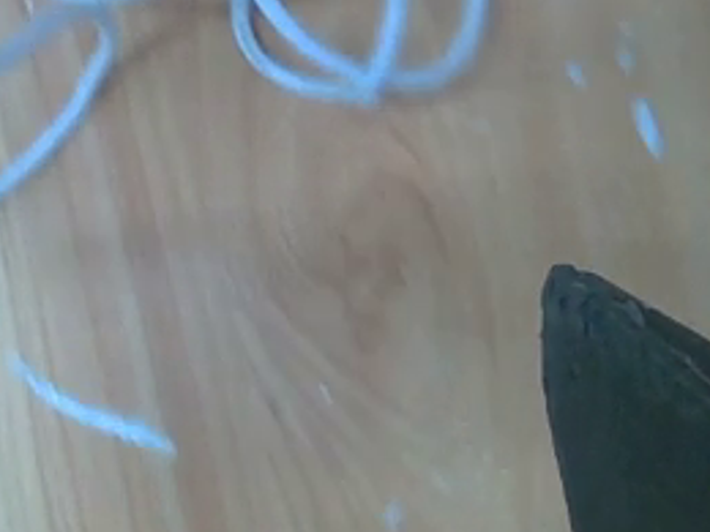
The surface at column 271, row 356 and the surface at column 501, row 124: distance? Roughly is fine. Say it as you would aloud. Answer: six centimetres
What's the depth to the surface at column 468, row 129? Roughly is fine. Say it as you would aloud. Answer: eighteen centimetres
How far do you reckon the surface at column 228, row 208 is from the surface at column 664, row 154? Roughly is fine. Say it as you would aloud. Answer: seven centimetres
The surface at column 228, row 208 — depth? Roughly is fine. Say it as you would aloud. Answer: nineteen centimetres
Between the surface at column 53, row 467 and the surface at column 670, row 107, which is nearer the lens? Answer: the surface at column 670, row 107
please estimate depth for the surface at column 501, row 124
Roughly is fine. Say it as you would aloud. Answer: eighteen centimetres
